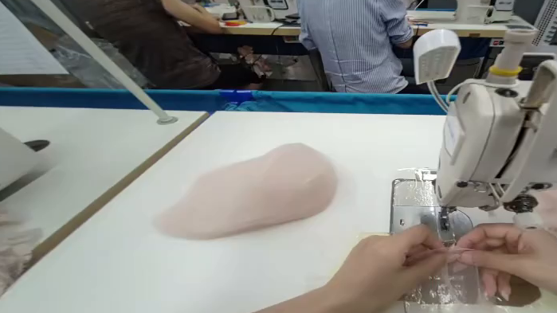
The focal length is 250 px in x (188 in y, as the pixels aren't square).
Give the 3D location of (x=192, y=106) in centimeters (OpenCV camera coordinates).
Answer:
(-18.0, -15.1, 75.8)

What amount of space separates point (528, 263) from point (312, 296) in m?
0.181

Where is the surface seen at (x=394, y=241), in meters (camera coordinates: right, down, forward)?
(0.089, 0.093, 0.185)

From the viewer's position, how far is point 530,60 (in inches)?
5.45

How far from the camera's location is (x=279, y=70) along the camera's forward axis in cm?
169.2

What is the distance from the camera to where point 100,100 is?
2.007 ft

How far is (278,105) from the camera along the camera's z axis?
708 mm

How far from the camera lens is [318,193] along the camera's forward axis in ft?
1.033

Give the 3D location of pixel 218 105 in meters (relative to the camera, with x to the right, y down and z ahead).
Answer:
(-0.125, -0.157, 0.742)

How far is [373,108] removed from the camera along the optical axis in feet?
2.025

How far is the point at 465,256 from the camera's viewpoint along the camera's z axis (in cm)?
18.1

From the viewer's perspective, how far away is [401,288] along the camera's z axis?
171 mm

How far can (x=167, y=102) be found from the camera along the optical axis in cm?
78.3
